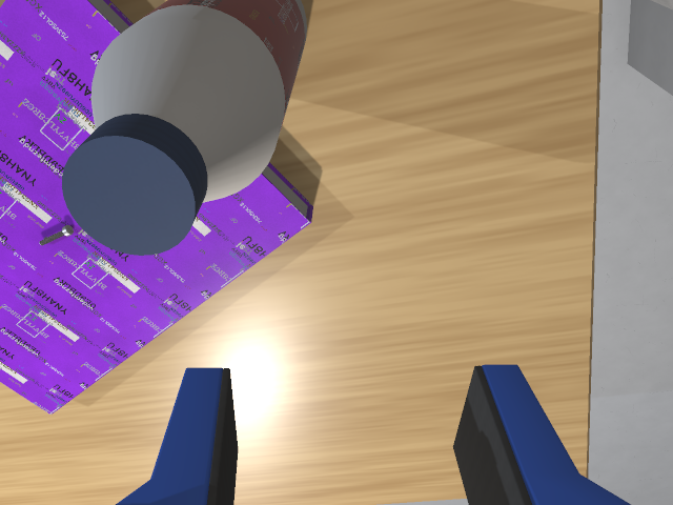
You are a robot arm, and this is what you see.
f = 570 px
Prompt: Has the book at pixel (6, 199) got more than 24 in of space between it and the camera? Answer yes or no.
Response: no

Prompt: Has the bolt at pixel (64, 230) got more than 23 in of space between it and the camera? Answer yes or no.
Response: no

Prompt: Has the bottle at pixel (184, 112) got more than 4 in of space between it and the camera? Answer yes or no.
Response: yes

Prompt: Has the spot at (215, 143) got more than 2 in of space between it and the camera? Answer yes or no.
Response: yes

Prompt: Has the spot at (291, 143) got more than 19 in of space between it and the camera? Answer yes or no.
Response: no

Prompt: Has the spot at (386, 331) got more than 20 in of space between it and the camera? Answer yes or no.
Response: no

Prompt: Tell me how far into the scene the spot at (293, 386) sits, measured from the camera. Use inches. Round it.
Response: Measured from the camera, the spot at (293, 386) is 15 in away.

